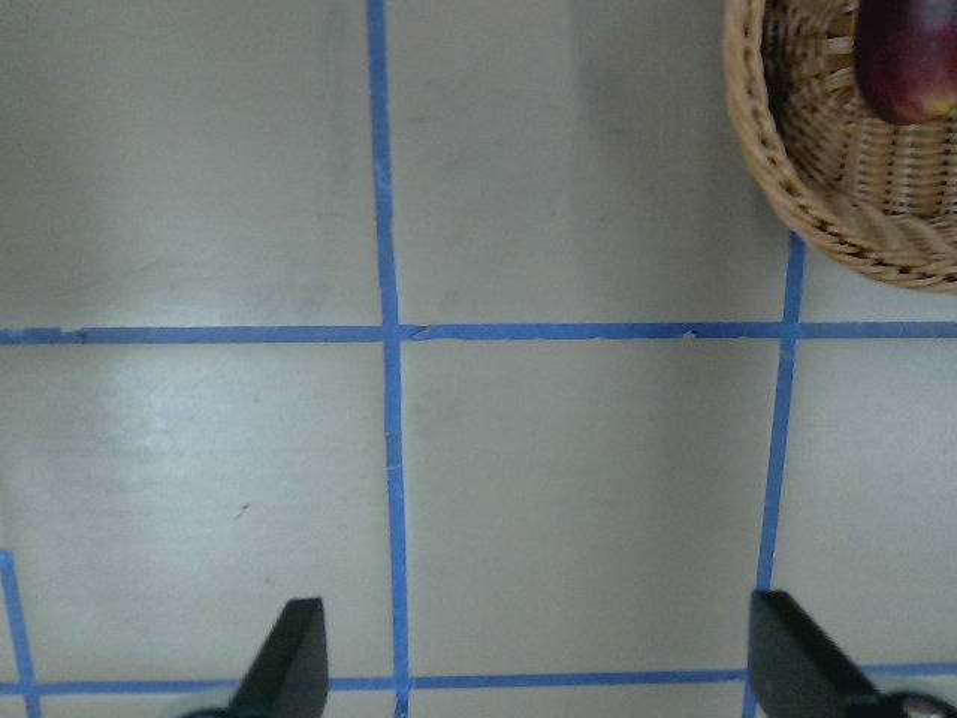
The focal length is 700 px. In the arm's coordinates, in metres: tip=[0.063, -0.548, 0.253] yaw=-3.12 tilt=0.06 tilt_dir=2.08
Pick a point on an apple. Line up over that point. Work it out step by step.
Apple: at (905, 38)
Going straight down, the gripper lands at: (489, 384)
Offset right in the image ≈ 0.197 m
Offset up in the image ≈ 0.175 m
Image right, in the arm's axes = (cos(yaw), sin(yaw)) = (cos(-3.12), sin(-3.12)) = (-1.000, -0.022)
Image up, in the arm's axes = (-sin(yaw), cos(yaw)) = (0.022, -1.000)
Move = offset right · image right + offset up · image up = 0.197 · (-1.000, -0.022) + 0.175 · (0.022, -1.000) = (-0.193, -0.179) m
Target = tip + move = (0.063, -0.548) + (-0.193, -0.179) = (-0.130, -0.727) m
Distance to move = √((-0.193)² + (-0.179)²) = 0.263 m
Lined up before moving (within 0.02 m)? 0.263 ≥ 0.02, so no
